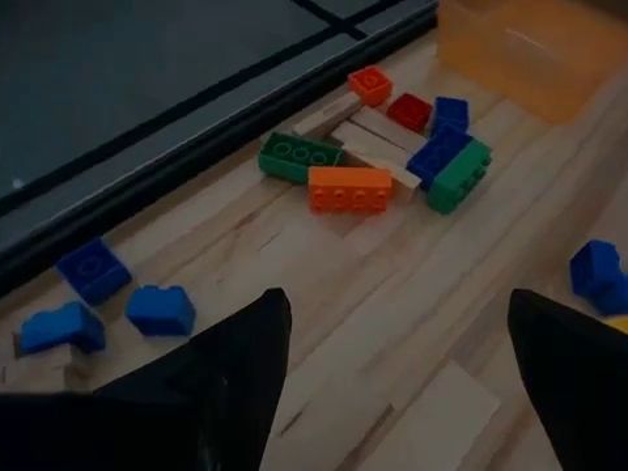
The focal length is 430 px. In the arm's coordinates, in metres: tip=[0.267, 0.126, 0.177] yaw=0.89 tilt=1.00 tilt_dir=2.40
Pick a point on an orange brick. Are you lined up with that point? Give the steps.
Orange brick: at (348, 189)
Spot straight below the gripper: (360, 453)
Gap right in the picture: about -0.013 m
Gap up in the picture: about 0.177 m
Picture right, in the arm's axes = (cos(yaw), sin(yaw)) = (cos(0.89), sin(0.89)) = (0.629, 0.777)
Picture up, in the arm's axes = (-sin(yaw), cos(yaw)) = (-0.777, 0.629)
Move = gap right * picture right + gap up * picture up = -0.013 * (0.629, 0.777) + 0.177 * (-0.777, 0.629) = (-0.146, 0.101) m
Goal = tip + move = (0.267, 0.126) + (-0.146, 0.101) = (0.121, 0.227) m
Distance to move = sqrt((-0.146)^2 + 0.101^2) = 0.178 m
Lined up (within 0.02 m)? 0.178 >= 0.02, so no
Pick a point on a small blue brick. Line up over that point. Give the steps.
Small blue brick: at (160, 308)
Spot straight below the gripper: (360, 453)
Gap right in the picture: about -0.126 m
Gap up in the picture: about 0.073 m
Picture right, in the arm's axes = (cos(yaw), sin(yaw)) = (cos(0.89), sin(0.89)) = (0.629, 0.777)
Picture up, in the arm's axes = (-sin(yaw), cos(yaw)) = (-0.777, 0.629)
Move = gap right * picture right + gap up * picture up = -0.126 * (0.629, 0.777) + 0.073 * (-0.777, 0.629) = (-0.136, -0.052) m
Goal = tip + move = (0.267, 0.126) + (-0.136, -0.052) = (0.131, 0.074) m
Distance to move = sqrt((-0.136)^2 + (-0.052)^2) = 0.146 m
Lined up to begin with (within 0.02 m)? 0.146 >= 0.02, so no
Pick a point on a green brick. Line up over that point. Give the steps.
Green brick: at (291, 155)
Spot straight below the gripper: (360, 453)
Gap right in the picture: about -0.063 m
Gap up in the picture: about 0.222 m
Picture right, in the arm's axes = (cos(yaw), sin(yaw)) = (cos(0.89), sin(0.89)) = (0.629, 0.777)
Picture up, in the arm's axes = (-sin(yaw), cos(yaw)) = (-0.777, 0.629)
Move = gap right * picture right + gap up * picture up = -0.063 * (0.629, 0.777) + 0.222 * (-0.777, 0.629) = (-0.212, 0.091) m
Goal = tip + move = (0.267, 0.126) + (-0.212, 0.091) = (0.055, 0.217) m
Distance to move = sqrt((-0.212)^2 + 0.091^2) = 0.231 m
Lined up to begin with (within 0.02 m)? 0.231 >= 0.02, so no
